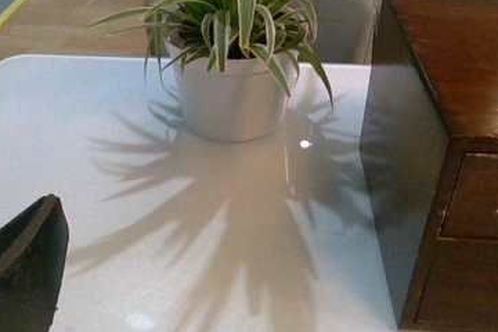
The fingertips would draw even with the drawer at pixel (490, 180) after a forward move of 21.2 centimeters.
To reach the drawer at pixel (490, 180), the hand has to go right.
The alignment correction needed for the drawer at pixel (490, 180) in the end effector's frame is 16.5 centimeters to the right and 16.4 centimeters down.
